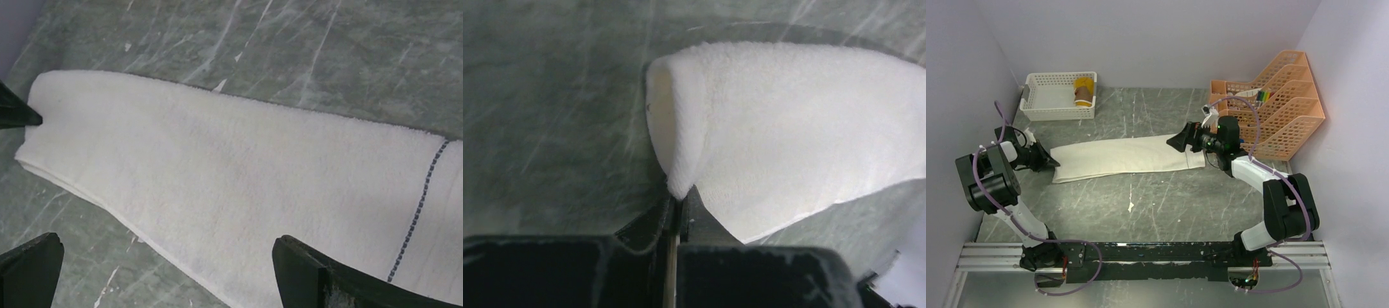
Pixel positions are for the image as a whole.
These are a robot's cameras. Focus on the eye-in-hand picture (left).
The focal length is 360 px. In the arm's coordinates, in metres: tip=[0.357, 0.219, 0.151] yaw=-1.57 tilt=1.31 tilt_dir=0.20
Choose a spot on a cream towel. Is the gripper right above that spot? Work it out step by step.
Cream towel: pixel (221, 157)
Going straight down, the gripper lands at: (292, 282)
Offset right in the image ≈ -0.051 m
Offset up in the image ≈ 0.114 m
Image right, in the arm's axes = (cos(yaw), sin(yaw)) = (cos(-1.57), sin(-1.57)) = (0.001, -1.000)
Image up, in the arm's axes = (-sin(yaw), cos(yaw)) = (1.000, 0.001)
Move = offset right × image right + offset up × image up = -0.051 × (0.001, -1.000) + 0.114 × (1.000, 0.001) = (0.114, 0.051) m
Goal = tip + move = (0.357, 0.219) + (0.114, 0.051) = (0.471, 0.270) m
Length of the move = √(0.114² + 0.051²) = 0.125 m
Lined up (within 0.02 m)? 0.125 ≥ 0.02, so no
